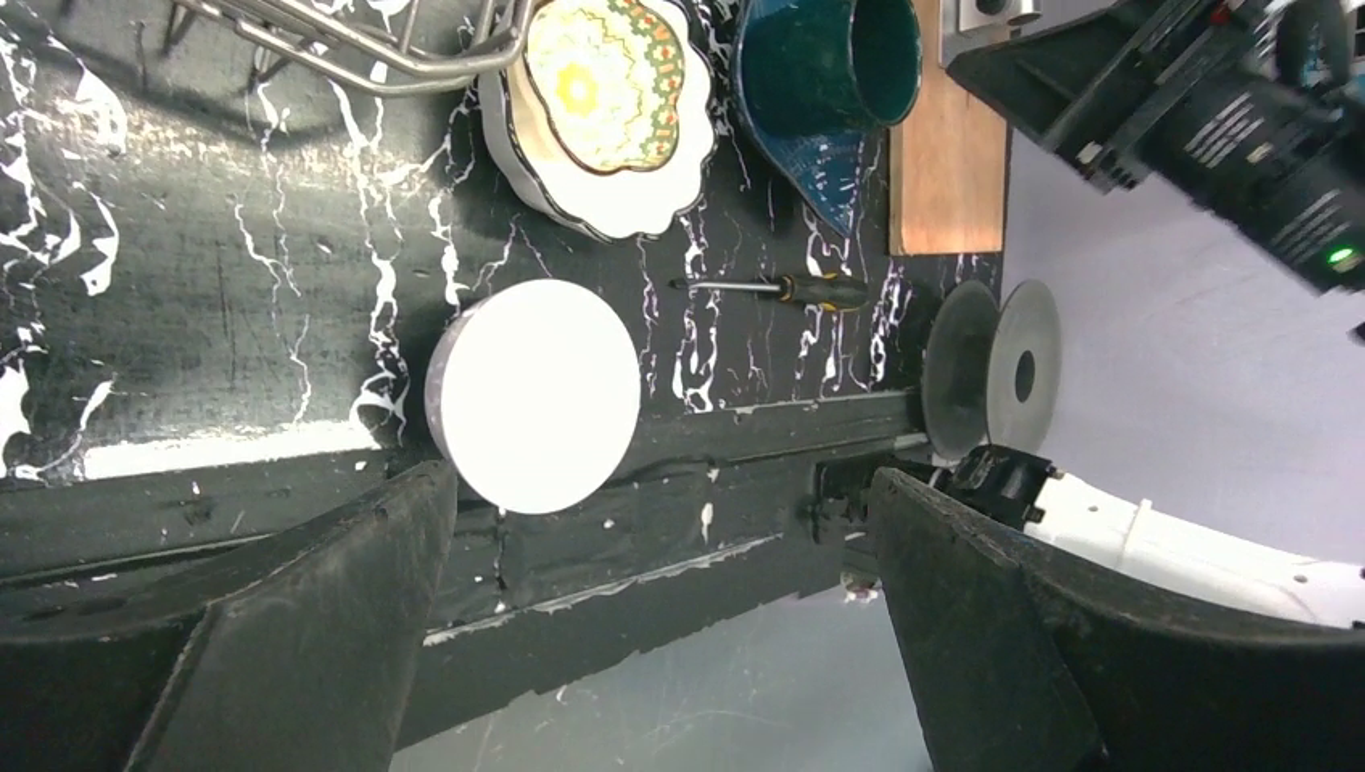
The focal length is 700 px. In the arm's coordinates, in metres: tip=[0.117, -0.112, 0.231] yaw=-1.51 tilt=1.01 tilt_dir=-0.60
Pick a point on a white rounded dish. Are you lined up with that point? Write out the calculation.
White rounded dish: at (533, 377)
Where the gripper would land, going straight down: (316, 379)
Offset right in the image: about 0.079 m
Offset up in the image: about -0.001 m
Image right, in the arm's axes = (cos(yaw), sin(yaw)) = (cos(-1.51), sin(-1.51)) = (0.061, -0.998)
Image up, in the arm's axes = (-sin(yaw), cos(yaw)) = (0.998, 0.061)
Move = offset right * image right + offset up * image up = 0.079 * (0.061, -0.998) + (-0.001) * (0.998, 0.061) = (0.004, -0.079) m
Goal = tip + move = (0.117, -0.112) + (0.004, -0.079) = (0.121, -0.191) m
Length of the move = sqrt(0.004^2 + (-0.079)^2) = 0.079 m
Lined up (within 0.02 m)? 0.079 >= 0.02, so no
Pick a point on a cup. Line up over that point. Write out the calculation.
Cup: at (831, 49)
Where the gripper would land, going straight down: (316, 379)
Offset right in the image: about 0.264 m
Offset up in the image: about 0.178 m
Image right, in the arm's axes = (cos(yaw), sin(yaw)) = (cos(-1.51), sin(-1.51)) = (0.061, -0.998)
Image up, in the arm's axes = (-sin(yaw), cos(yaw)) = (0.998, 0.061)
Move = offset right * image right + offset up * image up = 0.264 * (0.061, -0.998) + 0.178 * (0.998, 0.061) = (0.194, -0.253) m
Goal = tip + move = (0.117, -0.112) + (0.194, -0.253) = (0.311, -0.365) m
Length of the move = sqrt(0.194^2 + (-0.253)^2) = 0.319 m
Lined up already (within 0.02 m)? 0.319 >= 0.02, so no
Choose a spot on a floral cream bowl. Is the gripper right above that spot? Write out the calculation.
Floral cream bowl: at (599, 132)
Where the gripper would land, going straight down: (316, 379)
Offset right in the image: about 0.144 m
Offset up in the image: about 0.122 m
Image right, in the arm's axes = (cos(yaw), sin(yaw)) = (cos(-1.51), sin(-1.51)) = (0.061, -0.998)
Image up, in the arm's axes = (-sin(yaw), cos(yaw)) = (0.998, 0.061)
Move = offset right * image right + offset up * image up = 0.144 * (0.061, -0.998) + 0.122 * (0.998, 0.061) = (0.131, -0.136) m
Goal = tip + move = (0.117, -0.112) + (0.131, -0.136) = (0.248, -0.248) m
Length of the move = sqrt(0.131^2 + (-0.136)^2) = 0.189 m
Lined up (within 0.02 m)? 0.189 >= 0.02, so no
